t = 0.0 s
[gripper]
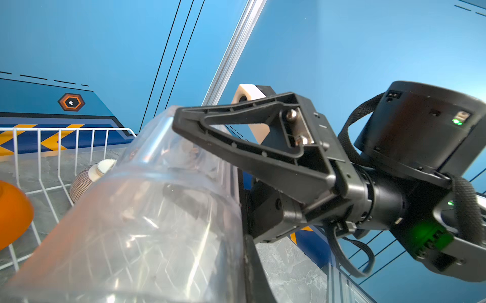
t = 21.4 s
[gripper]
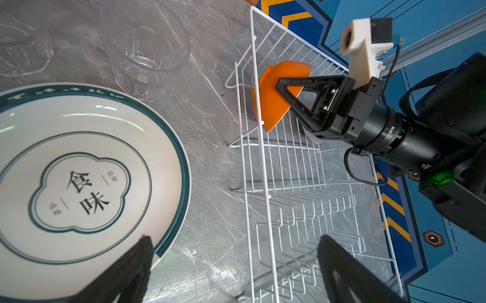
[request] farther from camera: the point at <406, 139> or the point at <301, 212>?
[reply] the point at <301, 212>
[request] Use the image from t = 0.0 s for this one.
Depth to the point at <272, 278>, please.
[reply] approx. 44.3cm
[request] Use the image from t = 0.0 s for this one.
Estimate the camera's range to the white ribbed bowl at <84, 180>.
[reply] approx. 32.1cm
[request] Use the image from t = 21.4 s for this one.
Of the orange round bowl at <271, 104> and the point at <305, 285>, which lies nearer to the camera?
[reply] the orange round bowl at <271, 104>
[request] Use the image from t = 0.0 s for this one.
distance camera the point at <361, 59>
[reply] approx. 51.4cm
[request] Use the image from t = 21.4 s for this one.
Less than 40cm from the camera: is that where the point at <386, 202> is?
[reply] no
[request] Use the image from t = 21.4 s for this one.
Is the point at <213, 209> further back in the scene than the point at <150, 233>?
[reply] yes
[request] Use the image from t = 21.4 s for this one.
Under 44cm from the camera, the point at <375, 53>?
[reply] yes
